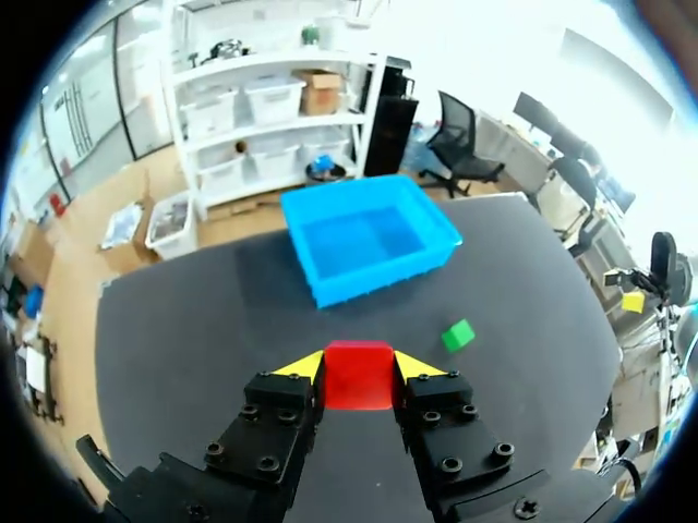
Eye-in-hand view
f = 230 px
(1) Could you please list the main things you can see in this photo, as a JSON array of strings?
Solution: ["robot gripper", "red block", "green block", "blue tray", "dark table", "white shelving unit", "plastic bins", "cardboard boxes", "office chairs", "monitors"]
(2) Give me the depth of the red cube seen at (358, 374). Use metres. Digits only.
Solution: 0.102
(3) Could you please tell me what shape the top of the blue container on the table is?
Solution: The top of the blue container is roughly rectangular.
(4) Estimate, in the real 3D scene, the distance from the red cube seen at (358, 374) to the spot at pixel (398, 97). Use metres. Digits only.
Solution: 1.707
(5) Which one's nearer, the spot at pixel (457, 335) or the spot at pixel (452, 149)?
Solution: spot at pixel (457, 335)
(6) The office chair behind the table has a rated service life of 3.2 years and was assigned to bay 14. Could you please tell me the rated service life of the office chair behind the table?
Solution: 3.2 years
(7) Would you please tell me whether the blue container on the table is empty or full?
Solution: It is empty.
